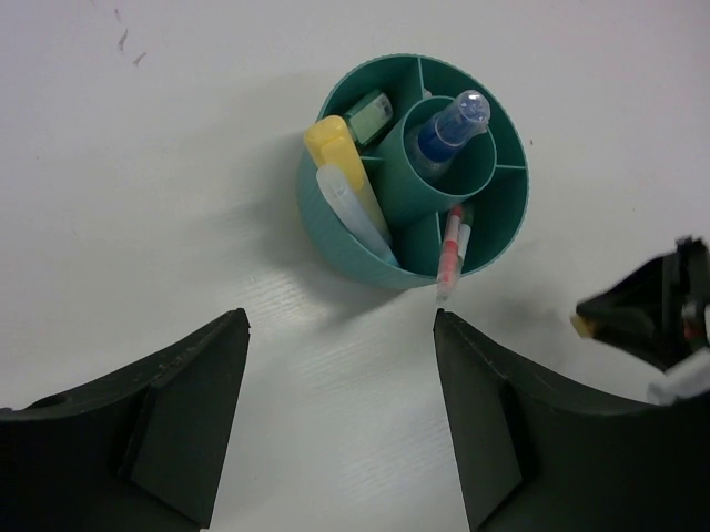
Not the pixel distance, the real one: how far is the point at (378,78) from the point at (354,299)? Roughly 0.161 m.
Camera distance of the point at (180,62)? Roughly 0.328 m.
Please tell me the depth of the point at (378,78) as seen from the camera. Roughly 0.294 m.
What's the 3D distance the point at (223,430) to the point at (558,149)? Roughly 0.424 m.
Let me know the depth of the point at (354,299). Roughly 0.338 m.
Does the point at (558,149) lie farther from the camera than the point at (405,389)? Yep.
Tell me how far into the scene the point at (223,430) sits, measured from the camera. Roughly 0.124 m.
Any idea how far the point at (405,389) is from the point at (180,62)? Roughly 0.305 m.
